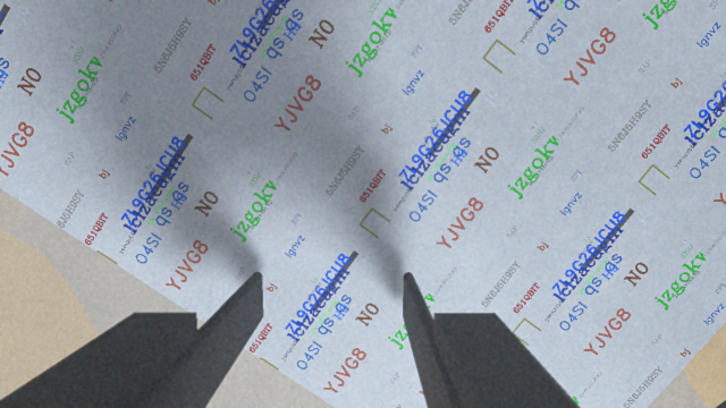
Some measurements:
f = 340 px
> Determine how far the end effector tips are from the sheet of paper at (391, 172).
approx. 5.0 centimeters
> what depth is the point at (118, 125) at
approx. 12.4 centimeters
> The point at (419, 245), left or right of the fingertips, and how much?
3.2 centimeters right
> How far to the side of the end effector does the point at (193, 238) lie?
5.3 centimeters left
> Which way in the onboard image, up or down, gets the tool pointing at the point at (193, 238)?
up
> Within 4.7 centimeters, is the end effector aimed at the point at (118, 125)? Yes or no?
no
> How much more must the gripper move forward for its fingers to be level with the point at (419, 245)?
approx. 0.8 centimeters
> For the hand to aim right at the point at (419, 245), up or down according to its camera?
up
